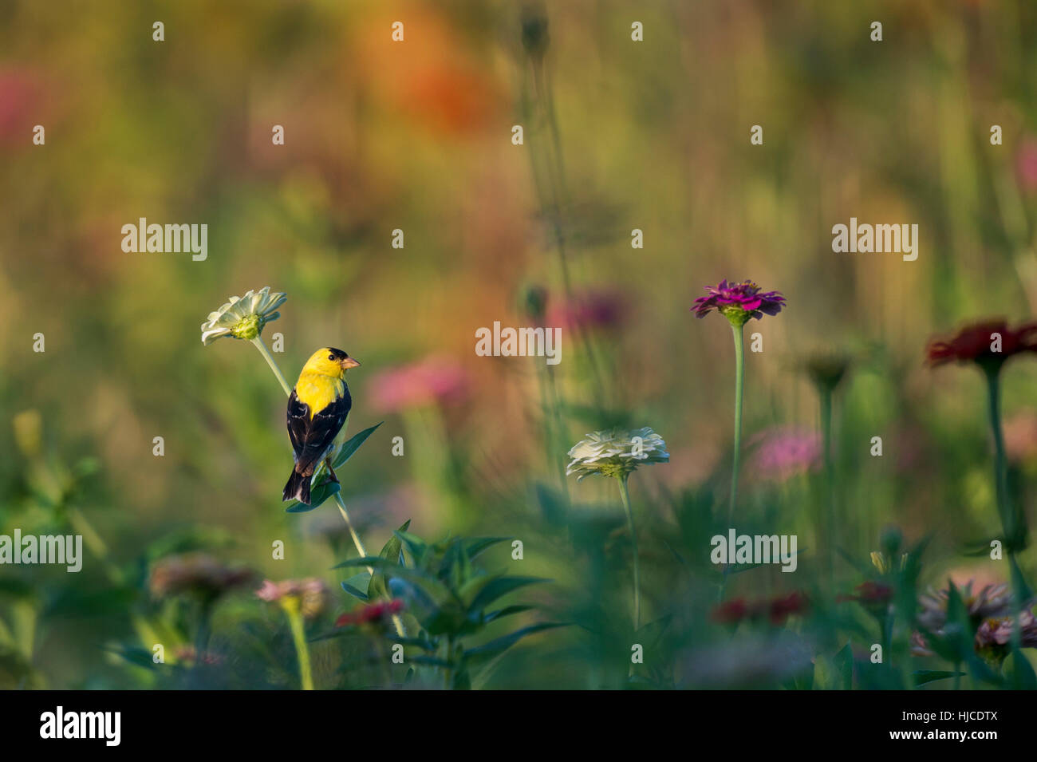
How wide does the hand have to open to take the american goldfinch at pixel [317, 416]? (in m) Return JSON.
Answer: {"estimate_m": 0.041}
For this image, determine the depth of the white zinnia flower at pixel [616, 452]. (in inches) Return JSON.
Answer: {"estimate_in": 43.1}
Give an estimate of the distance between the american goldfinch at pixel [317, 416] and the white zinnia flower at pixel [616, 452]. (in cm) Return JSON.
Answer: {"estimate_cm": 22.1}
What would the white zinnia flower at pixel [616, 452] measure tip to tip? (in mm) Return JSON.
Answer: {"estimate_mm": 73}
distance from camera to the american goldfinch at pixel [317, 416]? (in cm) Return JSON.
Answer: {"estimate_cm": 106.5}
